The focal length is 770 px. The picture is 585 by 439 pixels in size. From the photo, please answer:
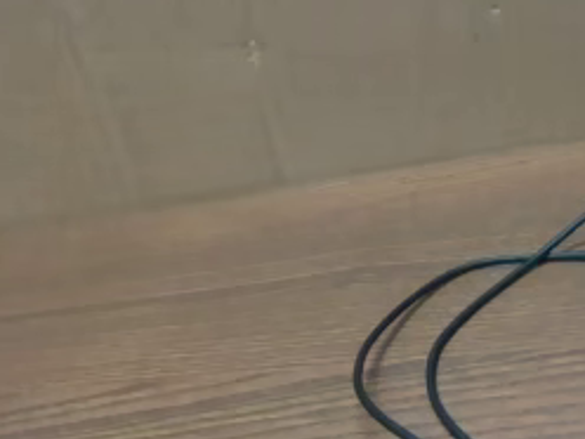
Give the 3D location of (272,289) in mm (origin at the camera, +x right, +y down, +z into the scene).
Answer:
(-13, 46, 512)

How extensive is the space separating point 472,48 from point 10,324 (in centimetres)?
40.0

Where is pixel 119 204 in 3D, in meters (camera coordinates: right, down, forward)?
(-0.157, -0.014, 0.700)

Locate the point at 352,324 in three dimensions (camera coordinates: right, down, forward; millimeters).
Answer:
(36, 62, 454)

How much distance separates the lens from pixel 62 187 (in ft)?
2.307

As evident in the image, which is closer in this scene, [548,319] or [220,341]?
[548,319]

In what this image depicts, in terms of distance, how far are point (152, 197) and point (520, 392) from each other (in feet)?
1.352

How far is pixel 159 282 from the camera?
1.835 feet

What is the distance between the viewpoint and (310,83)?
2.017 ft

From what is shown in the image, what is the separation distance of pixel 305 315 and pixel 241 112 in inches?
8.93

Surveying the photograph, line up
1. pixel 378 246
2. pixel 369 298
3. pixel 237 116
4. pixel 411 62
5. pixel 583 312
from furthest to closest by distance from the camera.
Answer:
pixel 237 116
pixel 411 62
pixel 378 246
pixel 369 298
pixel 583 312

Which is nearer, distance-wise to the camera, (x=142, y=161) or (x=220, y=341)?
(x=220, y=341)

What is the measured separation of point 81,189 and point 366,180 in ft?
0.867

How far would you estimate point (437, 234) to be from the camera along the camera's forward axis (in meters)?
0.522

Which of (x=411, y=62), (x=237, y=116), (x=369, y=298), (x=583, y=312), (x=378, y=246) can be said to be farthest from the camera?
(x=237, y=116)

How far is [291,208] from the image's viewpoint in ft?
2.013

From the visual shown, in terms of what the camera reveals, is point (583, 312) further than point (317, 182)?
No

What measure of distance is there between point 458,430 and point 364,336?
98 mm

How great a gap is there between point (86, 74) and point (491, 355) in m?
0.420

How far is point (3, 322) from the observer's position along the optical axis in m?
0.567

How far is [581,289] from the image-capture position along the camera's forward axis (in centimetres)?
42.9

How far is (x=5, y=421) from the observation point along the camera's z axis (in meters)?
0.454

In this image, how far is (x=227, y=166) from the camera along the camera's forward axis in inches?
26.12
